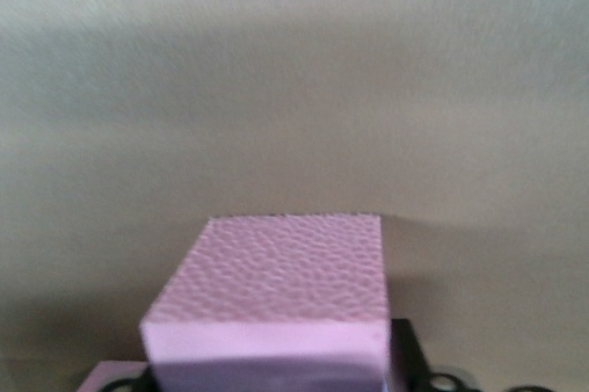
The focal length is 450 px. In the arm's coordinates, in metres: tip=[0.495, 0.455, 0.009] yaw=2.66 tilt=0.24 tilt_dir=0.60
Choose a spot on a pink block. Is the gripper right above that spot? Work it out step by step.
Pink block: at (267, 329)
Spot straight below the gripper: (295, 335)
Offset right in the picture ≈ 0.002 m
Offset up in the picture ≈ 0.038 m
Picture right, in the arm's axes = (cos(yaw), sin(yaw)) = (cos(2.66), sin(2.66)) = (-0.886, 0.463)
Picture up, in the arm's axes = (-sin(yaw), cos(yaw)) = (-0.463, -0.886)
Move = offset right × picture right + offset up × picture up = 0.002 × (-0.886, 0.463) + 0.038 × (-0.463, -0.886) = (-0.019, -0.033) m
Goal = tip + move = (0.495, 0.455) + (-0.019, -0.033) = (0.476, 0.422) m
Distance to move = √((-0.019)² + (-0.033)²) = 0.038 m
Lined up (within 0.02 m)? 0.038 ≥ 0.02, so no
